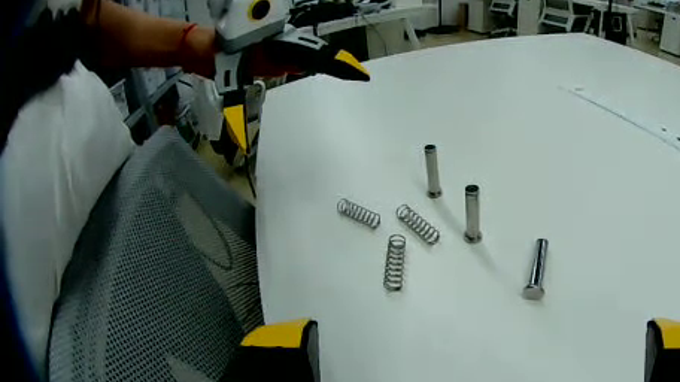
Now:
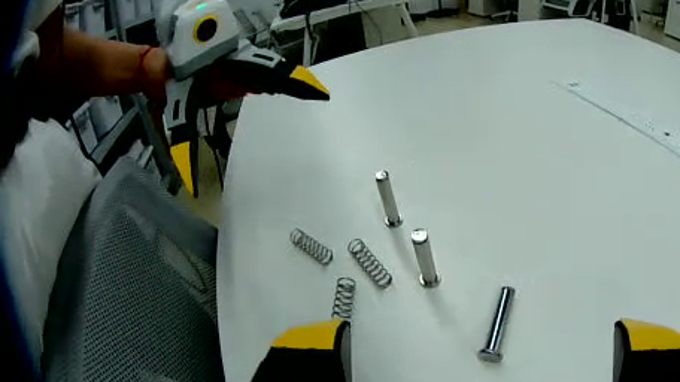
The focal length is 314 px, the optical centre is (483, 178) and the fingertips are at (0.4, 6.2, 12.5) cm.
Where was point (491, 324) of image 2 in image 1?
[531, 267]
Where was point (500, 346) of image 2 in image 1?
[542, 283]
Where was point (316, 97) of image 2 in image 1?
[358, 78]
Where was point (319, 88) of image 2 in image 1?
[361, 70]
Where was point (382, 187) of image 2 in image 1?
[429, 158]
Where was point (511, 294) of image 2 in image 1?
[545, 245]
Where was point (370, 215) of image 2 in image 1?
[412, 188]
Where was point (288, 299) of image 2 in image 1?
[338, 258]
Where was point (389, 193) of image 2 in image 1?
[435, 164]
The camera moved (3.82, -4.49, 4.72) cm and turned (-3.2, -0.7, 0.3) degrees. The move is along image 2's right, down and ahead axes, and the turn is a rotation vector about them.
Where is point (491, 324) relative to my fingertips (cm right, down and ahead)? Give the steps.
Match in image 1: (531, 267)
Lens distortion: too large to triangulate
Depth ≈ 20.7 cm
Right of the camera ≈ 0.5 cm
Down from the camera ≈ 10.4 cm
From the fingertips = (right, down, depth) - fingertips = (0.5, 10.4, 20.7) - (0.4, 6.2, 12.5) = (0.1, 4.2, 8.2) cm
Between the fingers? no
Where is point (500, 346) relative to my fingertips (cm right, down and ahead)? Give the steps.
Match in image 1: (542, 283)
Lens distortion: too large to triangulate
Depth ≈ 19.3 cm
Right of the camera ≈ 1.1 cm
Down from the camera ≈ 11.5 cm
From the fingertips = (right, down, depth) - fingertips = (1.1, 11.5, 19.3) - (0.4, 6.2, 12.5) = (0.7, 5.3, 6.8) cm
Between the fingers? no
